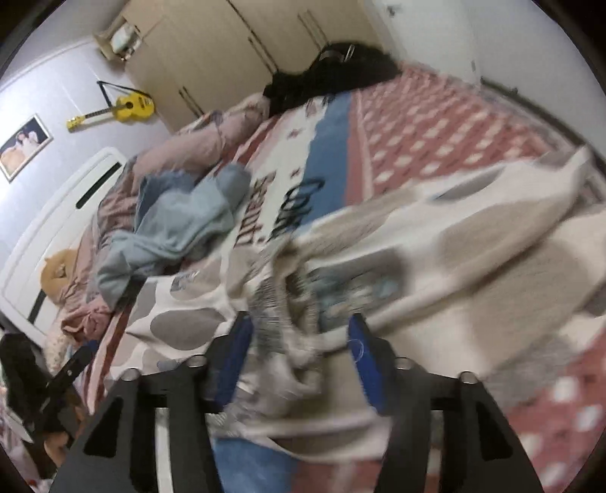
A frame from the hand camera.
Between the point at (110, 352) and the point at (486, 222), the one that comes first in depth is the point at (486, 222).
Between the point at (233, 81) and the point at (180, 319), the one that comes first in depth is the point at (180, 319).
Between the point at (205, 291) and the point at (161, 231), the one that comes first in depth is the point at (205, 291).
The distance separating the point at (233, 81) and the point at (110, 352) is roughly 2.038m.
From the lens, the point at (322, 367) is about 0.132m away.
